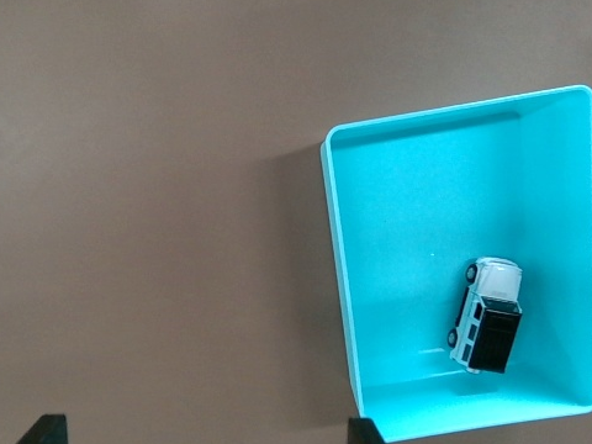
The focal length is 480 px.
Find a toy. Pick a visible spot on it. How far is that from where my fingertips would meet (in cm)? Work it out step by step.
Where the fingertips would meet: at (211, 428), depth ≈ 16.4 cm
Toy: at (480, 339), depth ≈ 51.7 cm
Ahead = object depth - fingertip depth = 51.7 - 16.4 = 35.3 cm
Right of the fingertips ≈ 26.9 cm
Down from the fingertips ≈ 3.3 cm
Distance = √(ahead² + right² + down²) = √(35.3² + 26.9² + 3.3²) = 44.5 cm
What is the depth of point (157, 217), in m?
0.54
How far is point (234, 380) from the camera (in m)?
0.58
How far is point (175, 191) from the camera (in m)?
0.54
